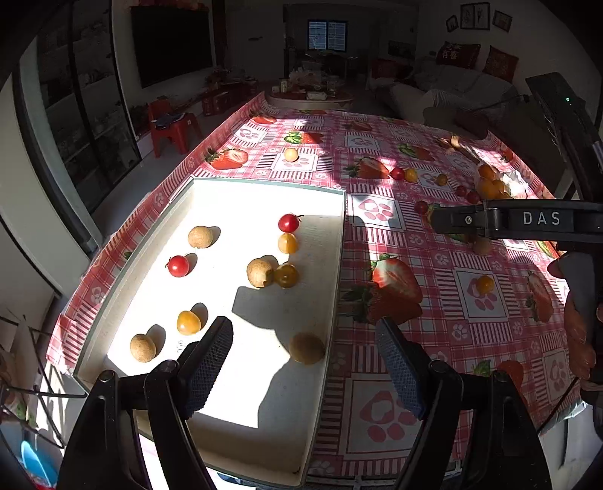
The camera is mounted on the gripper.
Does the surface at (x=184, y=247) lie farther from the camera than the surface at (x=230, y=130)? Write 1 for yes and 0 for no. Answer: 0
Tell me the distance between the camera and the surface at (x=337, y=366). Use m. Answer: 0.170
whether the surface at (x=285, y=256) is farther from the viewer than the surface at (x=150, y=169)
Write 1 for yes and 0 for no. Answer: 0
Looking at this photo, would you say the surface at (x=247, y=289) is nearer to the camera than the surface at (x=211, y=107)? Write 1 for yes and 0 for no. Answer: 1
